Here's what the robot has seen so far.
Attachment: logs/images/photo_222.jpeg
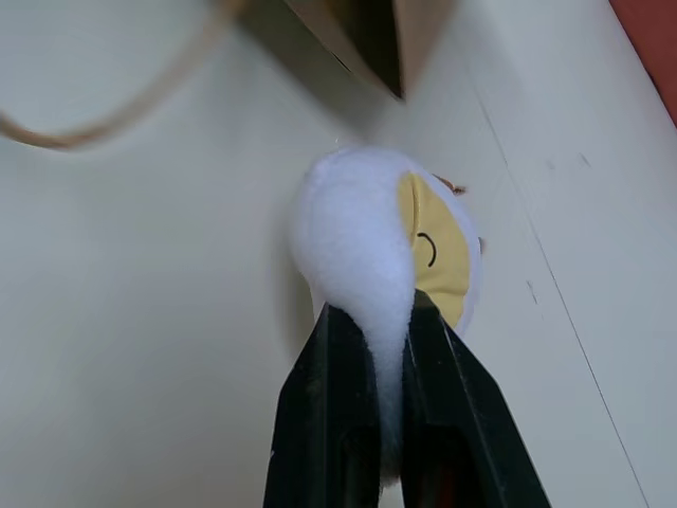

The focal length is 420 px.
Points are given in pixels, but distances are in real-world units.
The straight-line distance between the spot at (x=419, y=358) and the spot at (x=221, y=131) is 4in.
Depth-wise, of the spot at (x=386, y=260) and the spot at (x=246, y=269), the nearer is the spot at (x=386, y=260).
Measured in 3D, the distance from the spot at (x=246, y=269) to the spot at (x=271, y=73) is 3in.
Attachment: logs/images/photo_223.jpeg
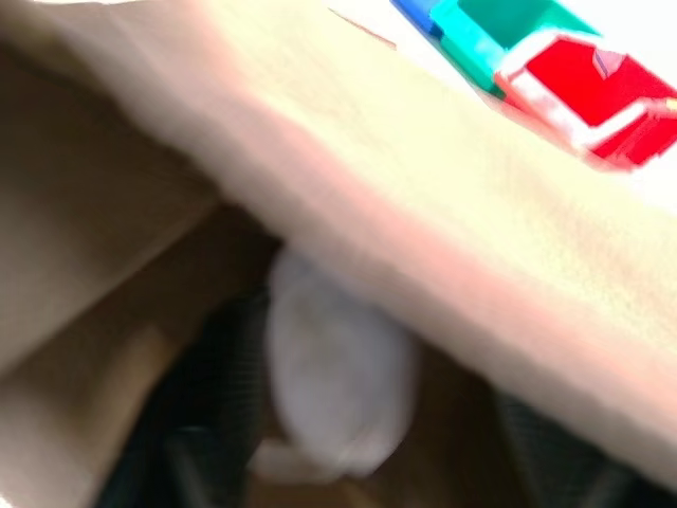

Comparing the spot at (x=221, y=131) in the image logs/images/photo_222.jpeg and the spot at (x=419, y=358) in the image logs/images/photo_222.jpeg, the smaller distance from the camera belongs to the spot at (x=419, y=358) in the image logs/images/photo_222.jpeg.
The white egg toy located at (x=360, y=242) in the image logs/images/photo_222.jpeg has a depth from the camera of 3in.
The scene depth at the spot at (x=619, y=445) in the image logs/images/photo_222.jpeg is 8in.
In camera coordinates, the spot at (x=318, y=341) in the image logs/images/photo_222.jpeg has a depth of 3in.
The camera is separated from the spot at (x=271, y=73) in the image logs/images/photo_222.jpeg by 6in.
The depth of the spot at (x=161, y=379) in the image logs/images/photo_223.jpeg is 3in.
